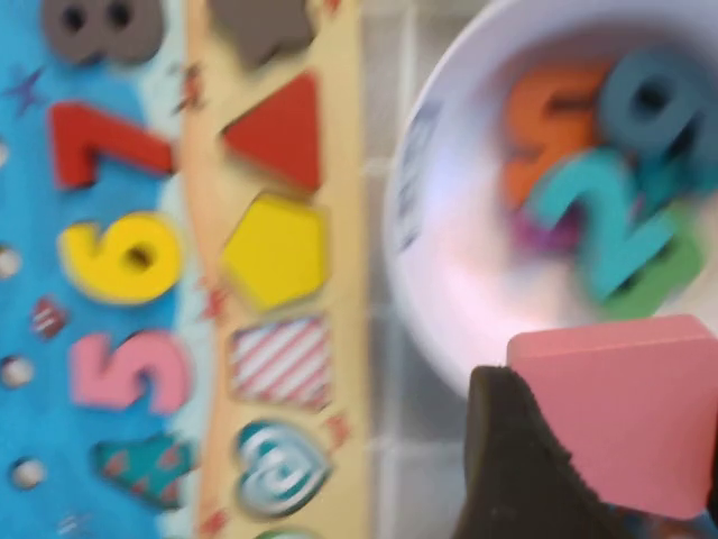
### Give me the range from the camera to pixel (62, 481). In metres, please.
That's 0.252 m.

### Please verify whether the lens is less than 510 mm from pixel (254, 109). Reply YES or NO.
YES

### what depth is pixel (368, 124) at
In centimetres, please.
About 22.3 cm.

